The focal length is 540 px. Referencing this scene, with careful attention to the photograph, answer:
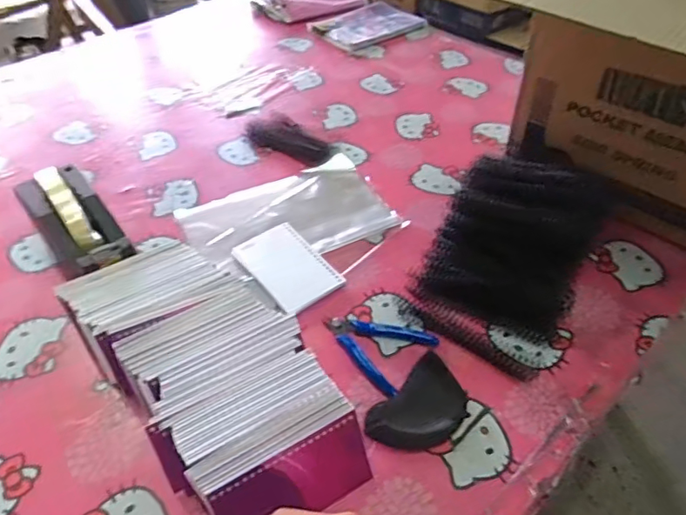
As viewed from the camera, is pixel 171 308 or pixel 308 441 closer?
pixel 308 441

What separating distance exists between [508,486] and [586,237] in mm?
340

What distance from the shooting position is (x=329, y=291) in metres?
0.625

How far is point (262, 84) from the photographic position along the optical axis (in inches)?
39.66

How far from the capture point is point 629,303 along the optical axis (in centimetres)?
59.9

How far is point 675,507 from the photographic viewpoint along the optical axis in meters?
1.291

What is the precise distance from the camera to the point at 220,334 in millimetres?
491

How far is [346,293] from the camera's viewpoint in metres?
0.627

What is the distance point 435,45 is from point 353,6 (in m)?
0.254

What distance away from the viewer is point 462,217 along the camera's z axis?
2.083ft

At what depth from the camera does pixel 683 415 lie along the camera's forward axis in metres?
1.410

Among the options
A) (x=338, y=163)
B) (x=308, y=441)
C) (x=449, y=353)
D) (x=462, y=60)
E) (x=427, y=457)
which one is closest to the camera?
(x=308, y=441)

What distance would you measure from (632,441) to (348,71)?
3.827 ft

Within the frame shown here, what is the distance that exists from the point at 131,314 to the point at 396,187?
1.328ft

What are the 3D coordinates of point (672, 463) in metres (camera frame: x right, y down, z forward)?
(0.834, 0.521, 1.358)

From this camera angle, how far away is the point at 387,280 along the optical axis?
638mm

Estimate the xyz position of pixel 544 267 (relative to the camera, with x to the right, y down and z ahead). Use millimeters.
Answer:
(230, 11, 613)

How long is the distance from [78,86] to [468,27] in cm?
149.1

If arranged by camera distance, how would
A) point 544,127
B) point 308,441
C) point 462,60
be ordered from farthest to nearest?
point 462,60
point 544,127
point 308,441

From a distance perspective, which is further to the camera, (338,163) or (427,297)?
(338,163)

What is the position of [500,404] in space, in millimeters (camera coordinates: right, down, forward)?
(152, 143, 520)

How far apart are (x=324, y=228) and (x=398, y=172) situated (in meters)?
0.165
